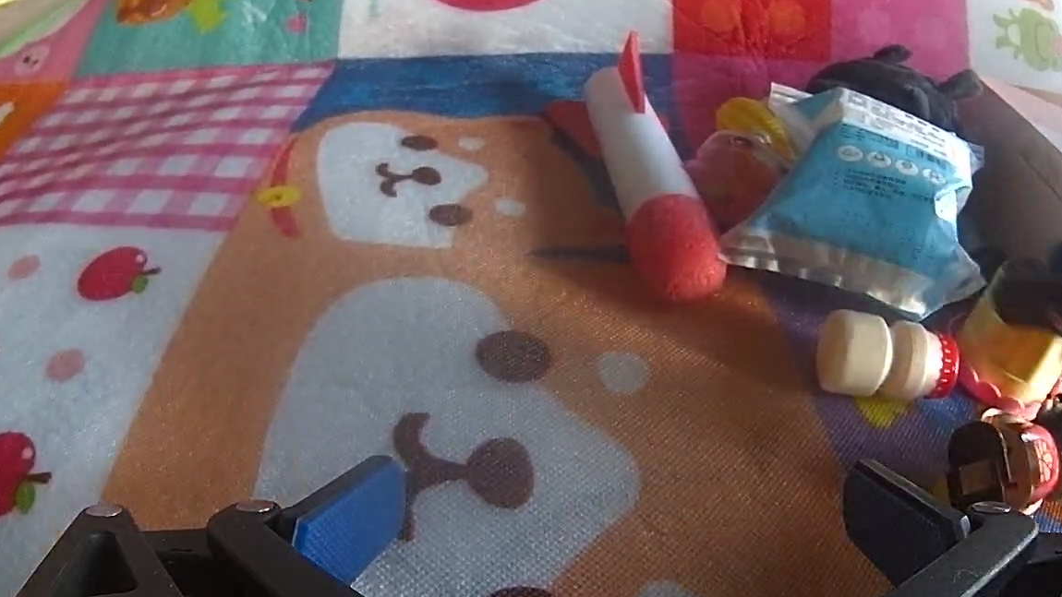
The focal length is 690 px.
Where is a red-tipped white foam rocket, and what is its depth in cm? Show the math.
Position in the image: (650, 177)
Endpoints: (612, 187), (681, 160)
Apparent size = sqrt((681 - 612)**2 + (187 - 160)**2) = 74 px
Physical size ~ 2.8 cm
Distance from the camera = focal length * physical size / apparent size = 690 * 2.8 / 74 = 26.1 cm
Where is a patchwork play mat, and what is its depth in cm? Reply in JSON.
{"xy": [185, 335], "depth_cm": 17.7}
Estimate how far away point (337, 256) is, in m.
0.22
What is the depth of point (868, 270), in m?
0.21
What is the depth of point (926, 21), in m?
0.39
